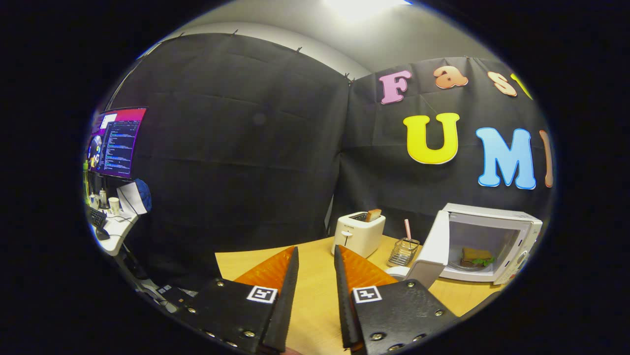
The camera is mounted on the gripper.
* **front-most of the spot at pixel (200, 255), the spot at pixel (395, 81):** the spot at pixel (200, 255)
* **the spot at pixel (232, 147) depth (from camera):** 692 millimeters
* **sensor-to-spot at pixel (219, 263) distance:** 360 millimeters
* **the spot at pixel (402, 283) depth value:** 65 millimeters
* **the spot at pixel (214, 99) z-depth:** 579 millimeters
